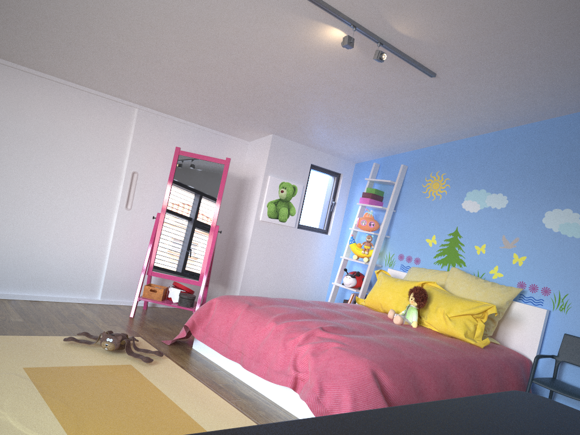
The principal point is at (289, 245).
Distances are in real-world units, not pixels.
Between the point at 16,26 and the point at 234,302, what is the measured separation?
2.25m

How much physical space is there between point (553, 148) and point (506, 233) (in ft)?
2.49

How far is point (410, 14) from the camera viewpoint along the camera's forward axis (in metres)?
2.79

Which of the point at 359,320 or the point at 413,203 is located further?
the point at 413,203

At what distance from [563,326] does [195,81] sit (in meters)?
3.34

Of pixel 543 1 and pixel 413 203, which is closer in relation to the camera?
pixel 543 1

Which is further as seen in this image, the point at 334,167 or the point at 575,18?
the point at 334,167

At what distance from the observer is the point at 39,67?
12.2ft

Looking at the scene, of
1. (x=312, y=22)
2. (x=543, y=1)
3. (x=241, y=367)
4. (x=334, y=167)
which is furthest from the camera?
(x=334, y=167)

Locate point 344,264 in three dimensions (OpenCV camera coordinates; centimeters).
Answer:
(56, 21, 524)

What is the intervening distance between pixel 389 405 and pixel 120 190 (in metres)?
2.96

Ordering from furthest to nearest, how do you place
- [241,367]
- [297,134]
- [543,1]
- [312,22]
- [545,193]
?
[297,134], [545,193], [241,367], [312,22], [543,1]

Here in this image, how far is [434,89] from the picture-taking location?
368 cm

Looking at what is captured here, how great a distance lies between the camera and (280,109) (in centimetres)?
422

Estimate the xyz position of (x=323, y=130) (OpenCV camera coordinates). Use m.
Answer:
(0.31, -1.06, 4.65)

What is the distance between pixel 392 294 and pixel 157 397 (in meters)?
2.21

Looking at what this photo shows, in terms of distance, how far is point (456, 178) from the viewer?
4.64 metres

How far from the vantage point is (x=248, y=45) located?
10.6 ft

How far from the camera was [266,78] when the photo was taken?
3.66 meters

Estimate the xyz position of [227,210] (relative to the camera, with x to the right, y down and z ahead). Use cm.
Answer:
(-63, -35, 507)

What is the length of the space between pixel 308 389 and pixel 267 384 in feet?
1.73

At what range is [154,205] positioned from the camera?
457 cm

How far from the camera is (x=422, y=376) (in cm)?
283
